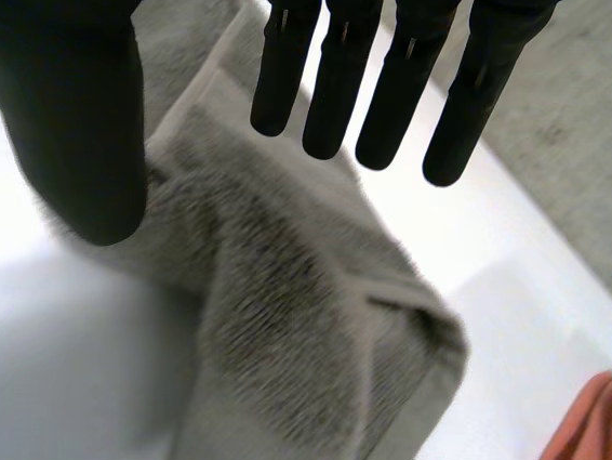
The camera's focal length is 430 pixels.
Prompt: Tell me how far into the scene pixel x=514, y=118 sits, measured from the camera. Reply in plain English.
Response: 59.4 cm, roughly.

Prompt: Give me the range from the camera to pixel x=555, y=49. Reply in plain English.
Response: Its depth is about 55.4 cm.

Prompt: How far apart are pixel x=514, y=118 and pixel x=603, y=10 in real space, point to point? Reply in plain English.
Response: Around 15.1 cm.

